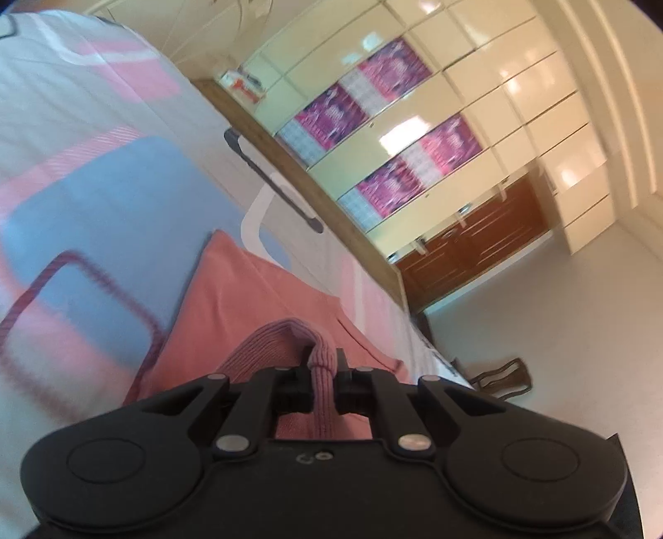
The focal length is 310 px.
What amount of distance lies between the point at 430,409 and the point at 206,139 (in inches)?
17.44

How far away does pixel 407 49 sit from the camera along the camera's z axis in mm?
1696

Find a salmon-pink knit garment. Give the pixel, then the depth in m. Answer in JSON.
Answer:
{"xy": [232, 307], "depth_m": 0.276}

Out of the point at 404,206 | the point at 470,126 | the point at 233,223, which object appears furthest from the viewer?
the point at 404,206

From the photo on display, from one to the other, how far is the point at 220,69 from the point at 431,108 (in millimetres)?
1525

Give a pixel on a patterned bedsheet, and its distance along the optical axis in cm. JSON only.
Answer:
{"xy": [100, 199], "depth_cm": 20.5}

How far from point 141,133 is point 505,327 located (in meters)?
3.280

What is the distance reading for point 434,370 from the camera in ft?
2.092

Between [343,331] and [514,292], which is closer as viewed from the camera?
[343,331]

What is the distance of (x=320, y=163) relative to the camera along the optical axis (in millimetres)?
2287

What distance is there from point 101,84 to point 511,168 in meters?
2.766

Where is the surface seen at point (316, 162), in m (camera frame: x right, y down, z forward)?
(-0.082, -0.942, 2.284)

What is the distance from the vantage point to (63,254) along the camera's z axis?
0.527ft

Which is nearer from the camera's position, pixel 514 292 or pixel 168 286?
pixel 168 286

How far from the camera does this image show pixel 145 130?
287 millimetres

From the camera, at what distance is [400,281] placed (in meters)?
2.242

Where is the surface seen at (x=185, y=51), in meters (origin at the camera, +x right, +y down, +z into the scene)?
(-0.618, -1.012, 0.956)

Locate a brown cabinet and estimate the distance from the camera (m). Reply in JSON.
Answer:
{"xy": [477, 241], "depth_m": 3.086}

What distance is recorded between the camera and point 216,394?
0.083m

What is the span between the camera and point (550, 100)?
171.1cm
